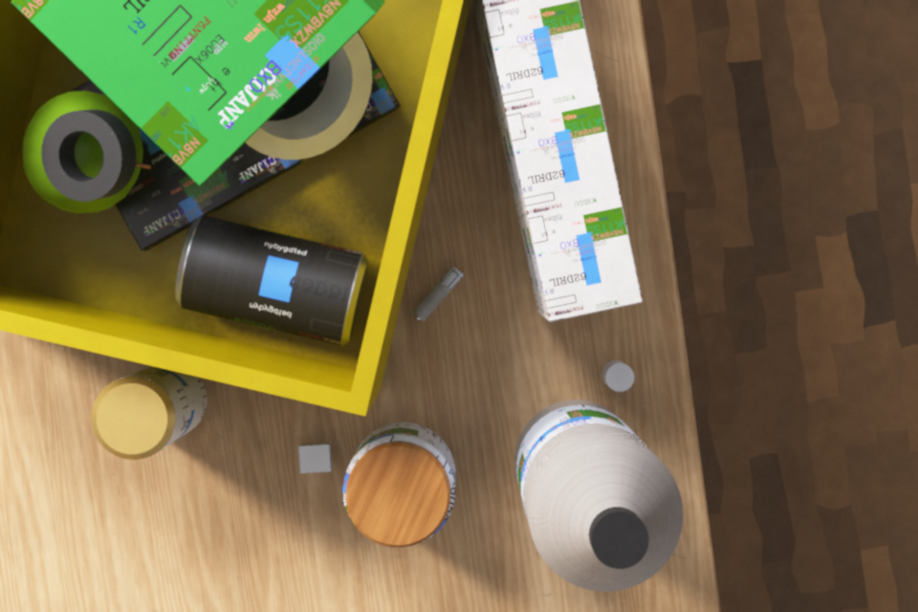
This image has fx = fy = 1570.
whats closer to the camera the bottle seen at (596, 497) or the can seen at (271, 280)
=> The bottle
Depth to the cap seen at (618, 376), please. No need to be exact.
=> 109 centimeters
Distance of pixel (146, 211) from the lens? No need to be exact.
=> 109 centimeters
